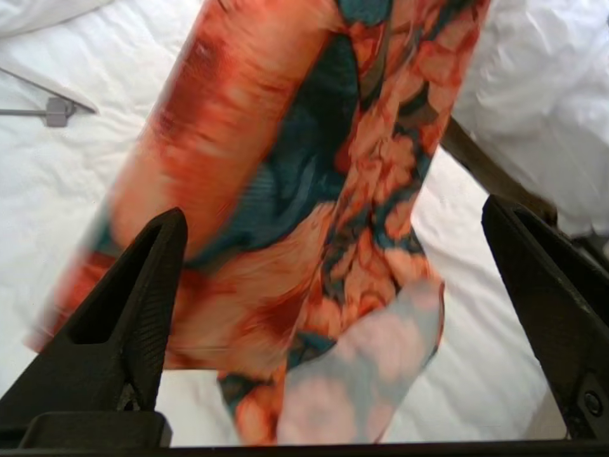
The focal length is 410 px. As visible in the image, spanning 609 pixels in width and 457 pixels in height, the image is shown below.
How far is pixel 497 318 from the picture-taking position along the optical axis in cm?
64.8

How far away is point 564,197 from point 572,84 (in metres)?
0.32

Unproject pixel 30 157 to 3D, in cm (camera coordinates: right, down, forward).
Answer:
(-42.0, -10.8, 62.2)

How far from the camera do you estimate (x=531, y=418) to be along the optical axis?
23.29 inches

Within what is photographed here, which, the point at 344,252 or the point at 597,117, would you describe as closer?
the point at 344,252

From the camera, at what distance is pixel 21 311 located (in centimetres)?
51.7

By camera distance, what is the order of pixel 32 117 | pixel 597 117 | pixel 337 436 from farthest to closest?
pixel 597 117
pixel 32 117
pixel 337 436

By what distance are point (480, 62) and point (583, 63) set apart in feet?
0.79

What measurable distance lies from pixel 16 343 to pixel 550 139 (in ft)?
4.20

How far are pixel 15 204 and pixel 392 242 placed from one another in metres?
0.55

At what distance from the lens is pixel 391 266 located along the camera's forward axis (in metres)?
0.61

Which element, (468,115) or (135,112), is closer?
(135,112)

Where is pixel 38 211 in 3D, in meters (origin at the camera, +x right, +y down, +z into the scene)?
(-0.385, -0.025, 0.586)

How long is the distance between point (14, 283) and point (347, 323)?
1.484 feet

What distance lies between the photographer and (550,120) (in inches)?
43.83

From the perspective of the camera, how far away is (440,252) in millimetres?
680

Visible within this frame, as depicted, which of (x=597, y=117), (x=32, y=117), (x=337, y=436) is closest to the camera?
(x=337, y=436)

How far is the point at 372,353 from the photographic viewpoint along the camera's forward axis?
22.86 inches

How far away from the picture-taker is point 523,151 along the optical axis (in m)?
1.20

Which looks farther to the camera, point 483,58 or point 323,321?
point 483,58

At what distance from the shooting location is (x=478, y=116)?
3.810 feet

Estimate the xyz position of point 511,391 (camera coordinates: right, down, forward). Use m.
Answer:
(0.305, 0.240, 0.602)

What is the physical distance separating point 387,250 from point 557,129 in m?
0.81
